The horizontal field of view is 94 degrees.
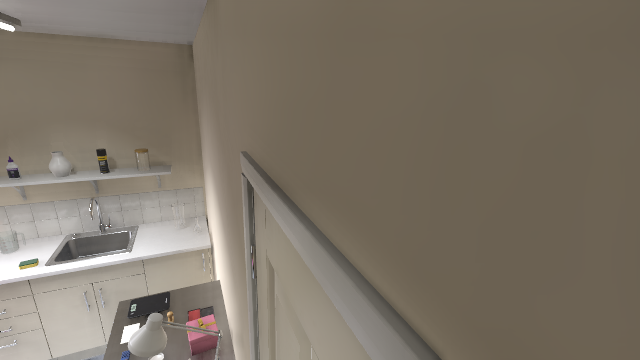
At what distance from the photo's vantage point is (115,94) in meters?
2.44

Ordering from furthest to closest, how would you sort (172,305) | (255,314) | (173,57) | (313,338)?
(173,57) → (172,305) → (255,314) → (313,338)

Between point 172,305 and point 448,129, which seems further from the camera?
point 172,305

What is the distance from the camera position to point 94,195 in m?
2.58

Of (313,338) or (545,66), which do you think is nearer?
(545,66)

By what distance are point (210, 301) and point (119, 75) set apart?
193.4cm

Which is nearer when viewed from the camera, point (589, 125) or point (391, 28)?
point (589, 125)

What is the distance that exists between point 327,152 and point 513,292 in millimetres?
194

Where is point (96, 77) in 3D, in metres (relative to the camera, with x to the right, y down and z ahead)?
(-1.765, -0.810, 2.354)

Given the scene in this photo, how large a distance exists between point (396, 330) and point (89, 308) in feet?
9.51

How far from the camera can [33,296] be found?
2109mm

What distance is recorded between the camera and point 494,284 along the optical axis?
139mm

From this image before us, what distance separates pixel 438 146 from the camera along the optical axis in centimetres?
16.2

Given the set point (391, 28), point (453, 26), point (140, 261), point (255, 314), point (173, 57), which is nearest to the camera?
point (453, 26)

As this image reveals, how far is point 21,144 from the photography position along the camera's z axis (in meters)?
2.29

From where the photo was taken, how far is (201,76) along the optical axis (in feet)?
6.14

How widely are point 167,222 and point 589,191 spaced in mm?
3177

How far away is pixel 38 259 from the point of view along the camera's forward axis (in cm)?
220.4

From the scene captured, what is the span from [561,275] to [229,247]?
1.27 m

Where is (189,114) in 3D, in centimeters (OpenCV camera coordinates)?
(-118.2, -59.3, 269.9)

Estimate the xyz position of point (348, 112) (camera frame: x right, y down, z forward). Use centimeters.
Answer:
(2.4, -5.6, 24.7)

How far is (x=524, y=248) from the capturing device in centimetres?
12.4

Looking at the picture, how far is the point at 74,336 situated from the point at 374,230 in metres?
3.06
